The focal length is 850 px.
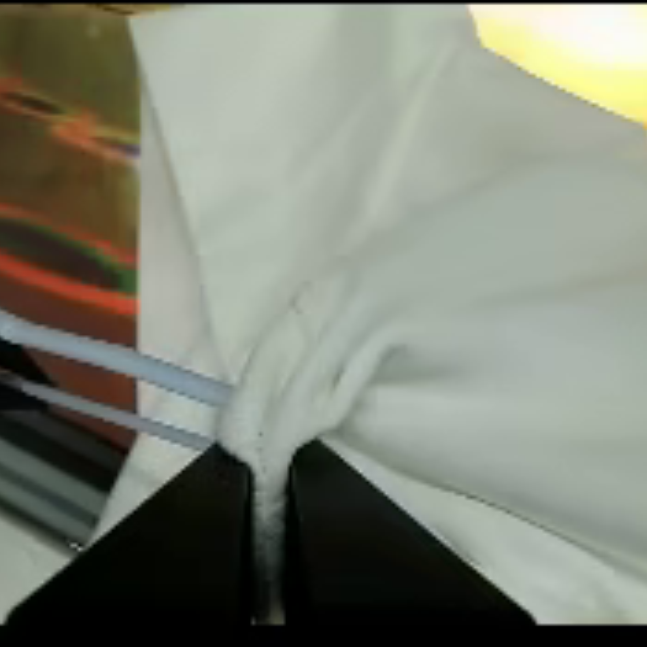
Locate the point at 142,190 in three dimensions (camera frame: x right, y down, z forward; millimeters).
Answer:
(-118, -87, 546)

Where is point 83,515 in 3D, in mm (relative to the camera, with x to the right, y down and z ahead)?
(-157, 126, 540)

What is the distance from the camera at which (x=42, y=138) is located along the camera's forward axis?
0.581m

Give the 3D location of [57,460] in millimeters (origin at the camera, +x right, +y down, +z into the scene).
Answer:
(-178, 92, 553)

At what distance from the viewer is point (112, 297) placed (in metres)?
0.548

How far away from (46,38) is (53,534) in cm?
34.0

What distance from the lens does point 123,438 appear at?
0.534m

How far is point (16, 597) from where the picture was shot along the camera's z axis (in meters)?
0.542

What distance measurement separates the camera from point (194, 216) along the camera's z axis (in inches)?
20.11

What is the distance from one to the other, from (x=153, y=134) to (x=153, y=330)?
0.419ft

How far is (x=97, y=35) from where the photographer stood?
57.2 cm

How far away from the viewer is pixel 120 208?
21.84 inches

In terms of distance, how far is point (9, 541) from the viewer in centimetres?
55.2

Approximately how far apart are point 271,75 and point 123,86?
12.3 cm

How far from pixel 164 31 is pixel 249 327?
199mm

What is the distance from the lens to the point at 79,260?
1.839 ft

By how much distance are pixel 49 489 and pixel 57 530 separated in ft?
0.091

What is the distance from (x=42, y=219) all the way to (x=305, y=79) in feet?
0.686
